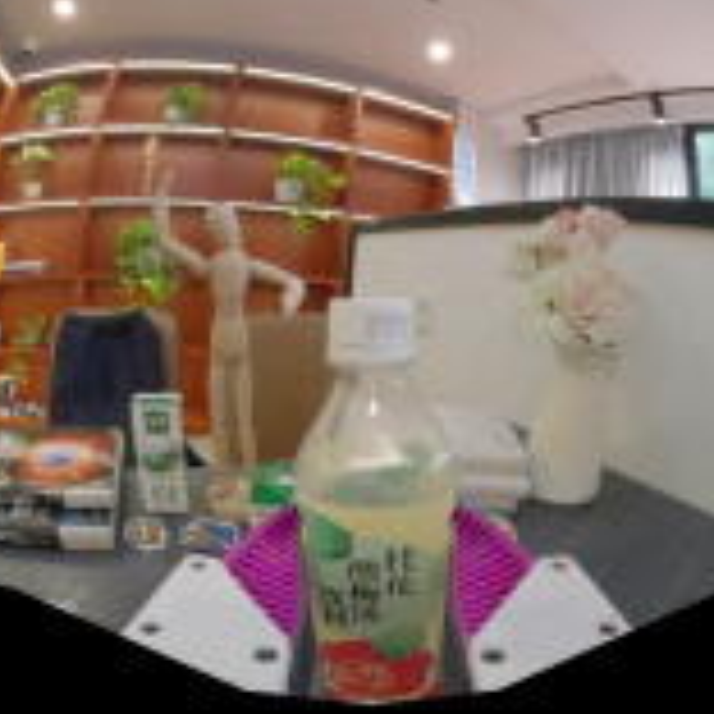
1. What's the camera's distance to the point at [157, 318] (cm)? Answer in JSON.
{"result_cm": 91.5}
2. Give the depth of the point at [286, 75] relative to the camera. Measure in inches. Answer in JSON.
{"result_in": 76.3}
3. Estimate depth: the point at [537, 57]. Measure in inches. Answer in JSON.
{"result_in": 66.4}
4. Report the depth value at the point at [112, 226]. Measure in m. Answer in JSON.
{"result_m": 1.943}
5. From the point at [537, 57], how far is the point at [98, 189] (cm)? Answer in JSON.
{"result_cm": 273.9}
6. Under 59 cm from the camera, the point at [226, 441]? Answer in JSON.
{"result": true}
